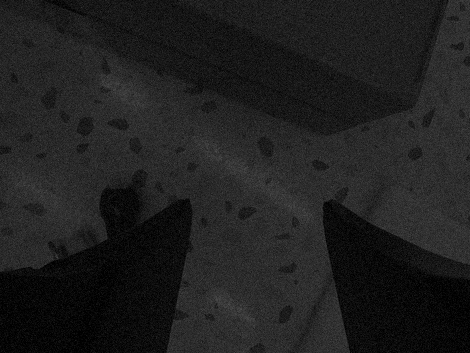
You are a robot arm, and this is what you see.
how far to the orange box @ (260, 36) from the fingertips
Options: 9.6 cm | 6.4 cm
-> 9.6 cm
